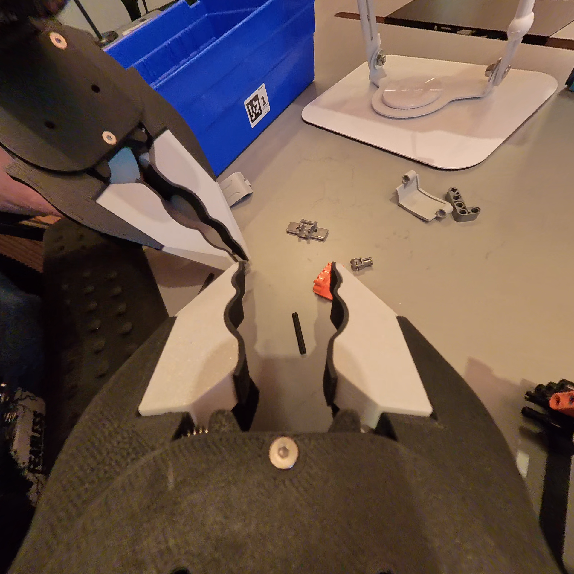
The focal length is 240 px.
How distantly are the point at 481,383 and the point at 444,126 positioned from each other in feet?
0.808

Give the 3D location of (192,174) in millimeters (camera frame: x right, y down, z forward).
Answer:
(-64, -75, 162)

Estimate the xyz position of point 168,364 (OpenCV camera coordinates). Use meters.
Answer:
(-0.035, 0.023, 0.072)

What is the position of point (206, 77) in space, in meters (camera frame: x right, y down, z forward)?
(-0.077, -0.199, 0.229)

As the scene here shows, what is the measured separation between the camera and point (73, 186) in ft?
0.412

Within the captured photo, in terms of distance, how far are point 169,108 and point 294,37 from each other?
0.825 feet

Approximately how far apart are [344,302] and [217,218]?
119mm

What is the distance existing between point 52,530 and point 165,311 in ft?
0.595

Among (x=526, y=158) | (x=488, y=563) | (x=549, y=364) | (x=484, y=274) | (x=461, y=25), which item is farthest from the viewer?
(x=461, y=25)

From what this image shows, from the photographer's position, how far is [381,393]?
65mm

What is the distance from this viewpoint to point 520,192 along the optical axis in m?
0.190

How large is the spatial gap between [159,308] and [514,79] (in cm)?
42.1

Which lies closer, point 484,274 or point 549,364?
point 549,364

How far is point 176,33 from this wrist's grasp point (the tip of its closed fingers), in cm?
45.4

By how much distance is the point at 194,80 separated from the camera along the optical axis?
0.221 m

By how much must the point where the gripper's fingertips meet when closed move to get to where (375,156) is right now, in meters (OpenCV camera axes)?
(0.091, -0.121, 0.098)

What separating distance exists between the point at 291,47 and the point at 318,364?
1.220ft

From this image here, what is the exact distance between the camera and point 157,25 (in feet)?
1.122

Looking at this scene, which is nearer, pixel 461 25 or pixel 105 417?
pixel 105 417

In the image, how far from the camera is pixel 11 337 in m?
0.173

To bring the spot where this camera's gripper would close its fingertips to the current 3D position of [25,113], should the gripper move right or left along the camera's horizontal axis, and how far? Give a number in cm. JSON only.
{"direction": "left", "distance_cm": 12.0}

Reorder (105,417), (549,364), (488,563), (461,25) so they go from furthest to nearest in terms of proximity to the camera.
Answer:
1. (461,25)
2. (549,364)
3. (105,417)
4. (488,563)

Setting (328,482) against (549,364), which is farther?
(549,364)

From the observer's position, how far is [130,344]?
0.182 meters

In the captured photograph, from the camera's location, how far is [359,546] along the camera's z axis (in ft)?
0.126

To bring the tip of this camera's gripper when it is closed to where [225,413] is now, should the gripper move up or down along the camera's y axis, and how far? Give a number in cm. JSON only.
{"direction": "down", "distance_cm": 4.6}

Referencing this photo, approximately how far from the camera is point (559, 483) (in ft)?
0.357
